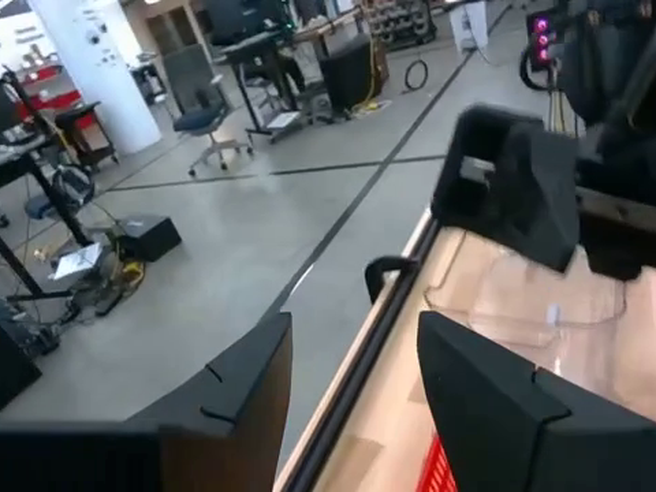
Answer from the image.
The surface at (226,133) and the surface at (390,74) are 2.08m apart.
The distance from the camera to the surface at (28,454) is 0.03m.
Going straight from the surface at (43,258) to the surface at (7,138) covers 1.12m.
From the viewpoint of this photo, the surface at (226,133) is 5.03m away.
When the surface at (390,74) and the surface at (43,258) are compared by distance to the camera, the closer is the surface at (43,258).
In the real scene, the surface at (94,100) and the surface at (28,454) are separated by 6.22m, point to point.
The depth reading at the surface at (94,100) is 5.29m.
